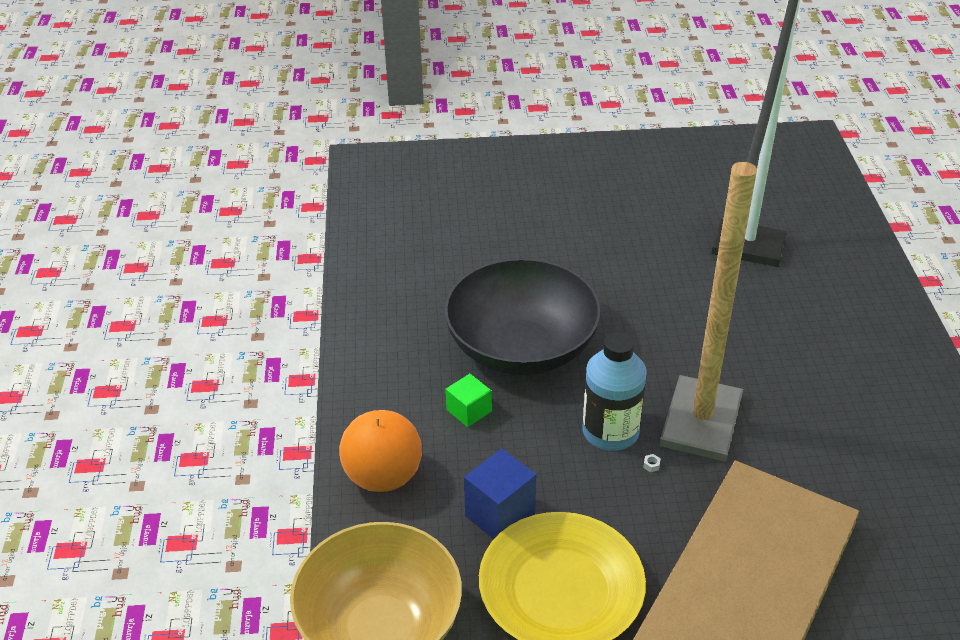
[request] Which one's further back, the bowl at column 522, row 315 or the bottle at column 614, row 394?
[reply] The bowl.
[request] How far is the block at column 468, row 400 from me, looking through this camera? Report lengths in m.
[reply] 1.24 m.
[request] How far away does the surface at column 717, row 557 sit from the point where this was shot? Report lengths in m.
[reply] 1.09 m.
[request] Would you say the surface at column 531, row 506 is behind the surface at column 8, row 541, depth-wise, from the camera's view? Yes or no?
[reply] No.
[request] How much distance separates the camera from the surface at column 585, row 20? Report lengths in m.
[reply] 3.25 m.
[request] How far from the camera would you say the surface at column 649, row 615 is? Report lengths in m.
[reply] 1.05 m.
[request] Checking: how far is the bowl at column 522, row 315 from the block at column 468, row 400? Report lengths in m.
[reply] 0.18 m.
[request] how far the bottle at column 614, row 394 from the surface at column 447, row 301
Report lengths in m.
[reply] 0.25 m.
